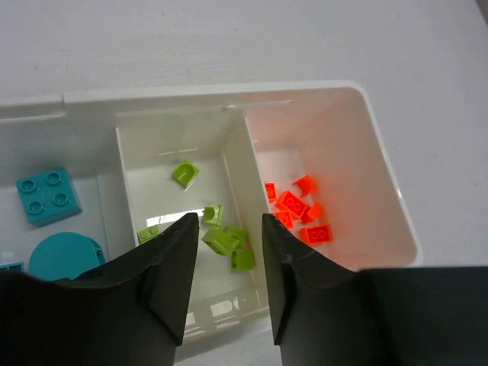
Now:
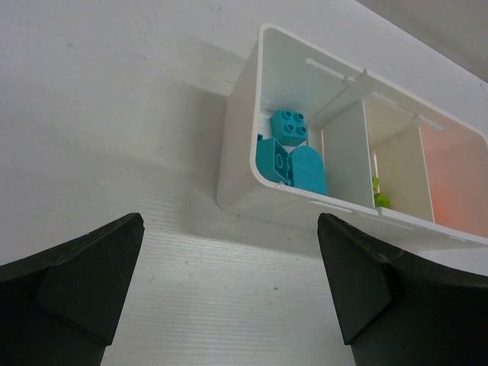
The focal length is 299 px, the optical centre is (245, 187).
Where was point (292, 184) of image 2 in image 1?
hidden
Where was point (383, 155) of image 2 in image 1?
[230, 160]
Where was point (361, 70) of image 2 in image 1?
[60, 99]
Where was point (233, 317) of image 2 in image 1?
out of view
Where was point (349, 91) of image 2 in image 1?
[81, 126]
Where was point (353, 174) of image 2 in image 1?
hidden
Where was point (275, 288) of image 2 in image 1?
out of view
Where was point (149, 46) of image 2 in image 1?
out of view
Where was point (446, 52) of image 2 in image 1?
out of view
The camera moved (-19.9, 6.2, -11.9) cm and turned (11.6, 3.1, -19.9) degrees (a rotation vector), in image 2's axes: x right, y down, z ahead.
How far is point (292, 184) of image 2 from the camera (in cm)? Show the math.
In image 1: hidden, so can't triangulate
Depth ≈ 27.4 cm
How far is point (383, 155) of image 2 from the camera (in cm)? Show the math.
In image 1: (230, 160)
Lens distortion: small
Without the rotation = (230, 160) rotated by (-11.6, -3.1, 19.9) degrees = (214, 213)
Disparity in x = 214 - 383 = -169 px
Pixels from centre = 214 - 245 = -31 px
Depth = (focal length · move right - pixels from centre · move ahead) / disparity = (299 · (-19.9) - (-31) · (-11.9)) / (-169) = (-5950.1 - 368.9) / (-169) = -6319 / (-169) = 37.4 cm
